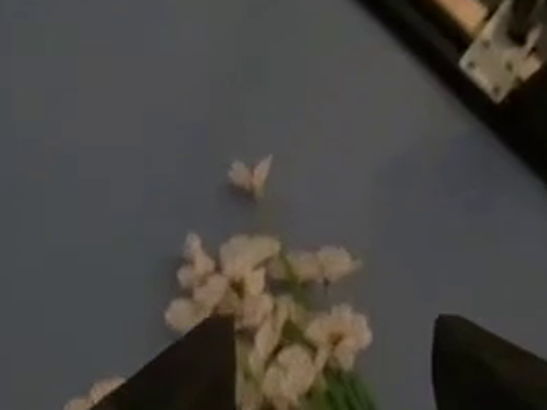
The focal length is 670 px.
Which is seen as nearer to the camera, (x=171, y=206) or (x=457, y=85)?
(x=171, y=206)

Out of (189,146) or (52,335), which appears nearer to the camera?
(52,335)

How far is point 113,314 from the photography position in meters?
0.301

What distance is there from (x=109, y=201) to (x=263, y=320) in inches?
3.92

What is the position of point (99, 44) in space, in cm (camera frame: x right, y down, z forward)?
(-10.0, -9.2, 38.7)

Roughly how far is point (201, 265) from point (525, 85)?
15.14 inches

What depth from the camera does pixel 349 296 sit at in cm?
38.4

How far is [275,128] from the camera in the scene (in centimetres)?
43.0

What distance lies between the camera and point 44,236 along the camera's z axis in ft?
0.998

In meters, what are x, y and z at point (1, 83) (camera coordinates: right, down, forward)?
(-0.138, -0.061, 0.338)

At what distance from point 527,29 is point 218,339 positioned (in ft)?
2.122

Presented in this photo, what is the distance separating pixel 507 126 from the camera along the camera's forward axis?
57.4cm

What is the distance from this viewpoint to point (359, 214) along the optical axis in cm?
42.8

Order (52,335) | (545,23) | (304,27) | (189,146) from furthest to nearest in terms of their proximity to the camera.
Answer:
(545,23) > (304,27) > (189,146) > (52,335)

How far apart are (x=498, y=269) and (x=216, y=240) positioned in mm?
229

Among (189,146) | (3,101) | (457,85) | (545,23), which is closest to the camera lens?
(3,101)

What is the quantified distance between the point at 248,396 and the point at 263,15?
295 millimetres

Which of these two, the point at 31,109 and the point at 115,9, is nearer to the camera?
the point at 31,109

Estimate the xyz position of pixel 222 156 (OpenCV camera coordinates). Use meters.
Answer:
(-0.030, -0.028, 0.391)

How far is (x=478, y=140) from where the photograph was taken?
1.828 feet

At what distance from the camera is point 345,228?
413 millimetres

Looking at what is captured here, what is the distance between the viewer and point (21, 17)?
36.8 cm

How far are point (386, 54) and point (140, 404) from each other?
0.514 meters
